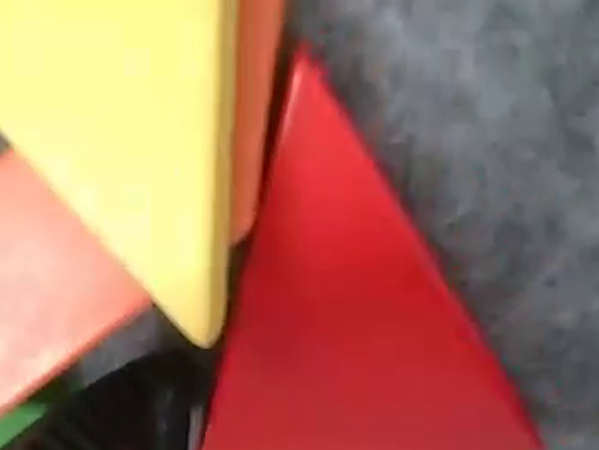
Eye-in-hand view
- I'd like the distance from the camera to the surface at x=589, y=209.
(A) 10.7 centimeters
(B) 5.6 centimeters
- (A)
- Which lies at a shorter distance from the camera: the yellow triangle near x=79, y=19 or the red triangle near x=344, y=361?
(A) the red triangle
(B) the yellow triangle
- (B)
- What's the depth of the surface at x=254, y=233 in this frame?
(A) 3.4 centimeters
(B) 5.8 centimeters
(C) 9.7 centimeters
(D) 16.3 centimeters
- (C)
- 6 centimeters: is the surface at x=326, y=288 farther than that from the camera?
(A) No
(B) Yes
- (B)
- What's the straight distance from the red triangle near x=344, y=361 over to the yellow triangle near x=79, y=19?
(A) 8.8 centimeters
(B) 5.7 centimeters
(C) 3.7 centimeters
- (B)
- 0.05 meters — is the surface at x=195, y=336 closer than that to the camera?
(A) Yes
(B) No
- (B)
